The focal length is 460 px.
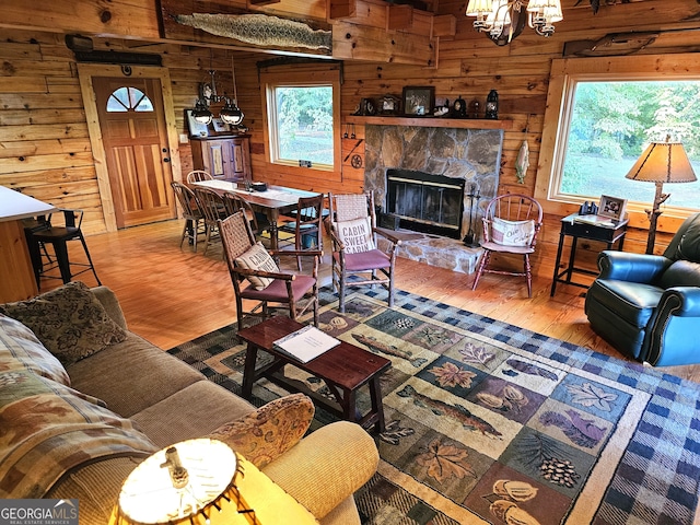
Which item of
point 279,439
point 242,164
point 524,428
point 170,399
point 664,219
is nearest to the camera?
point 279,439

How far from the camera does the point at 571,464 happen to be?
7.39 ft

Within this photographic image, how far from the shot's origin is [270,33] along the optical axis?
3320 millimetres

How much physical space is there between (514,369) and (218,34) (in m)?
2.99

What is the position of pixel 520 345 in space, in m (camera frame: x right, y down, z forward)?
(1.25, 0.61, 3.37)

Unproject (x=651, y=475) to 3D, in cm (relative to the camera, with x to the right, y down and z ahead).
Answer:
(143, 101, 218)

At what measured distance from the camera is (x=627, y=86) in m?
3.95

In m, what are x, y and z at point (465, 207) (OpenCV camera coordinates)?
(1.27, -0.61, 5.02)

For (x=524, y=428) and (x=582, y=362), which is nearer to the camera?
(x=524, y=428)

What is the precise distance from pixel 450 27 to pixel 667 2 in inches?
71.3

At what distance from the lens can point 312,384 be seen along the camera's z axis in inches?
112

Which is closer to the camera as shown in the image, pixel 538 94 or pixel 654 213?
pixel 654 213

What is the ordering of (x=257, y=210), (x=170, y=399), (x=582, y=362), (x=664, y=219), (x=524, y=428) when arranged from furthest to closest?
(x=257, y=210), (x=664, y=219), (x=582, y=362), (x=524, y=428), (x=170, y=399)

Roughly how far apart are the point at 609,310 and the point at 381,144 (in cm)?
325

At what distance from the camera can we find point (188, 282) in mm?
4547

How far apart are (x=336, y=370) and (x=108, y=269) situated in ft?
12.1

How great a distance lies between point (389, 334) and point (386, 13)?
285 centimetres

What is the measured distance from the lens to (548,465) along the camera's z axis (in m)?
2.24

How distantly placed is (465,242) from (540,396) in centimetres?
245

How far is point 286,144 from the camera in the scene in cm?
718

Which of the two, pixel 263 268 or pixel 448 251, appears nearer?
pixel 263 268

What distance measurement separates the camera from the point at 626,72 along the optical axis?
3.85 m

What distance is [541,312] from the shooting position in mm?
3930
